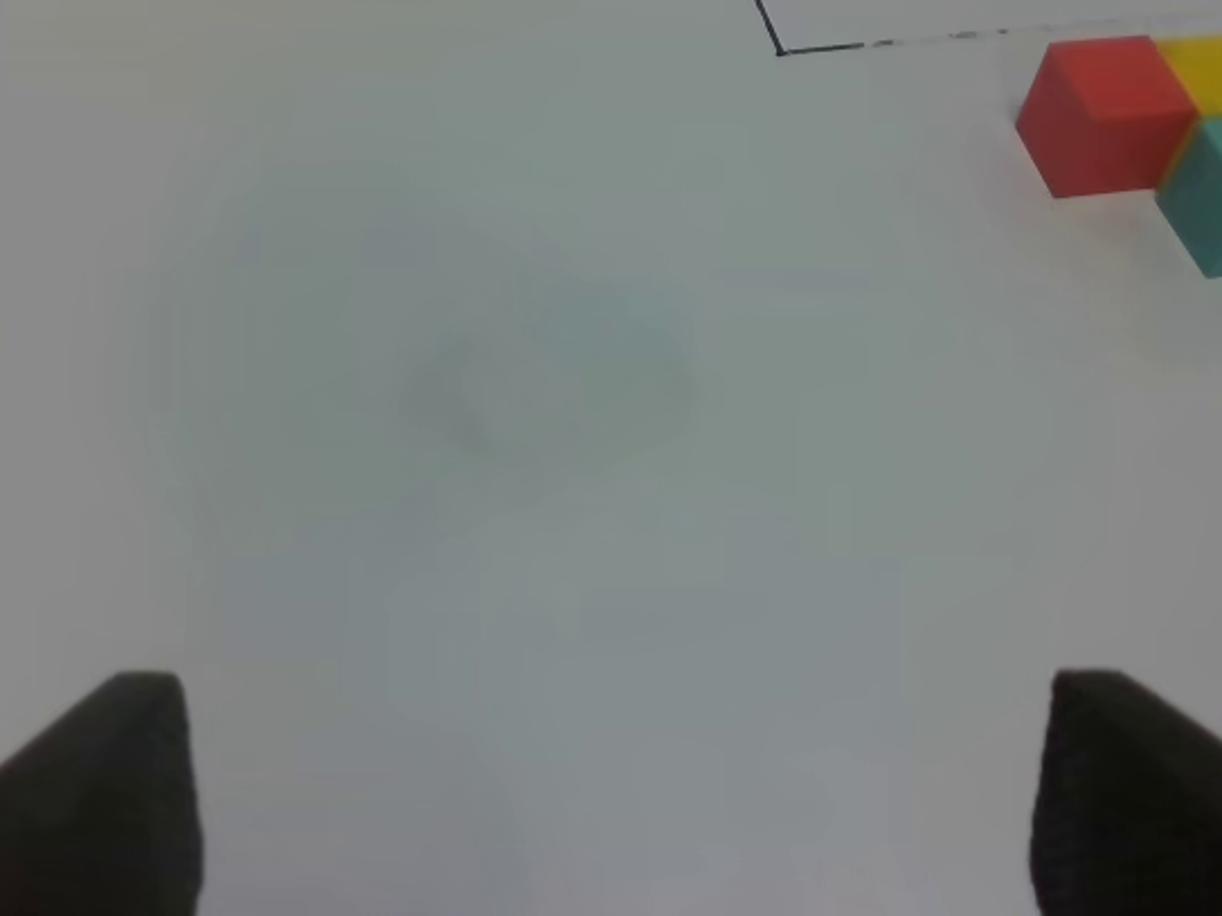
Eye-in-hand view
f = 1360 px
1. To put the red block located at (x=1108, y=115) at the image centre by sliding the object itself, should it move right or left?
left
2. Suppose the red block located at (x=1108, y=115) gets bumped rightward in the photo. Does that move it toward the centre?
no
